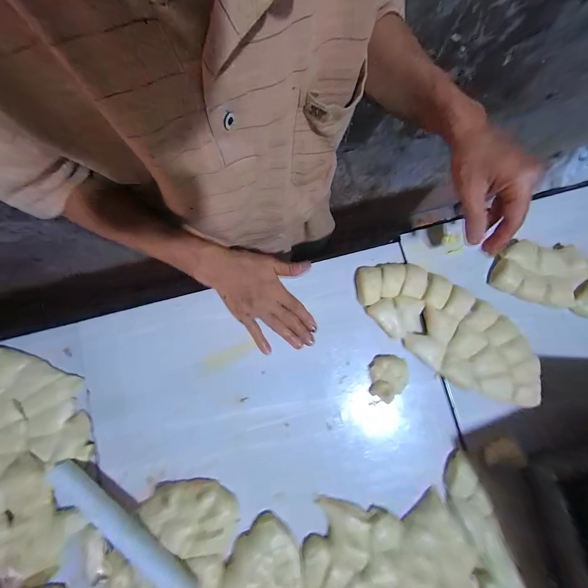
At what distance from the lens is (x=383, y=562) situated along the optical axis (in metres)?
0.32

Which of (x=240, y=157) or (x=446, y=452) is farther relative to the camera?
(x=446, y=452)

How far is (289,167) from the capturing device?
315 millimetres

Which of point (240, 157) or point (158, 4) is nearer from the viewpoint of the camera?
point (158, 4)

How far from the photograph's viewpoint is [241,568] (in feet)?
1.05

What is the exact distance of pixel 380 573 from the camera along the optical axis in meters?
0.32

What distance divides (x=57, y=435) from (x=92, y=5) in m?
0.46

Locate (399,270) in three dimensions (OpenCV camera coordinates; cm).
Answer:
(15.2, -3.4, 35.8)

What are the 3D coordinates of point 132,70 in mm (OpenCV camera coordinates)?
(-107, -148, 165)

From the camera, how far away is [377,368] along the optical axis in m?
0.35

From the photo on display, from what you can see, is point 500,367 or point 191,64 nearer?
point 191,64

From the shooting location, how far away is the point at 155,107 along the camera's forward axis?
189mm

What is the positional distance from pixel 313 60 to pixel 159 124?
0.478ft

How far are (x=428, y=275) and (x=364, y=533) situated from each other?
14.05 inches

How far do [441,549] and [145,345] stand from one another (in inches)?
19.31

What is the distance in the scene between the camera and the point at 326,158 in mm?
331

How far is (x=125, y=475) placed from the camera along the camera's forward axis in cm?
34.3

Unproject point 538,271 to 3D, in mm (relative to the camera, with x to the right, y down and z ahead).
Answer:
(350, -32, 357)

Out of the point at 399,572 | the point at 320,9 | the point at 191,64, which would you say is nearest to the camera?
the point at 191,64

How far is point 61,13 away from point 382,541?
1.845 ft

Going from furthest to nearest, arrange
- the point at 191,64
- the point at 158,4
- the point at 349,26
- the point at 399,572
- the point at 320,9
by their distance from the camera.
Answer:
1. the point at 399,572
2. the point at 349,26
3. the point at 320,9
4. the point at 191,64
5. the point at 158,4

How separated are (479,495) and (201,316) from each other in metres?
0.47

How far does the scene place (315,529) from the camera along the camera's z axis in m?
0.33
